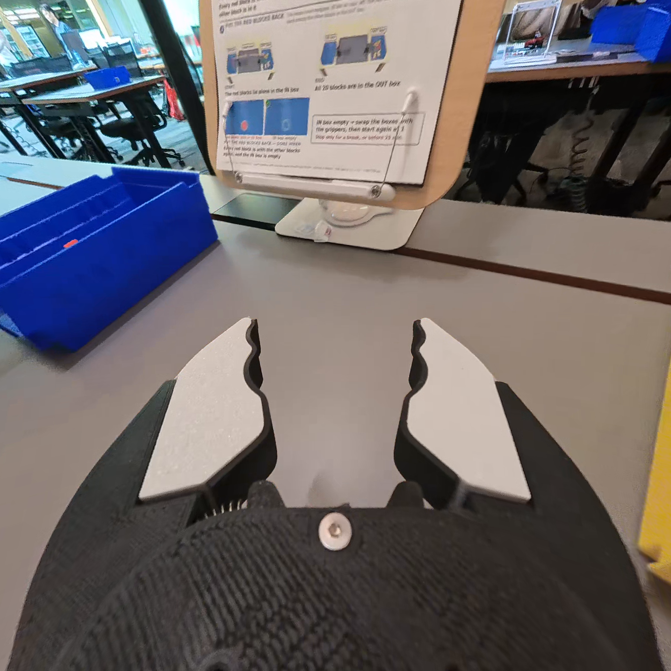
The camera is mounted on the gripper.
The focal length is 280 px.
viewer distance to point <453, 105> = 262 millimeters
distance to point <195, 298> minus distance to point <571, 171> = -1648 millimeters
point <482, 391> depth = 85 millimeters
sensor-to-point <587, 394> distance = 236 millimeters
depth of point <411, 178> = 291 millimeters
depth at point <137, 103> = 2622 millimeters
